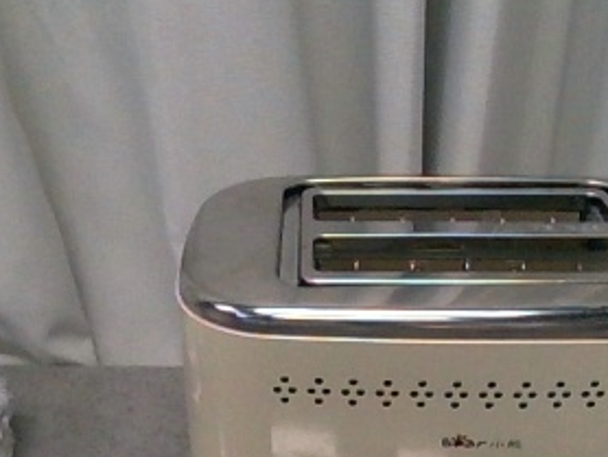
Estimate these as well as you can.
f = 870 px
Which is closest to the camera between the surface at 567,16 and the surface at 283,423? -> The surface at 283,423
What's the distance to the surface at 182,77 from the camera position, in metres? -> 0.537 metres
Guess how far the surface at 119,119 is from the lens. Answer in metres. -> 0.576 metres
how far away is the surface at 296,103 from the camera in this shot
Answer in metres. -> 0.556 metres
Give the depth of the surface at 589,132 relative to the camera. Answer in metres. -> 0.605 metres
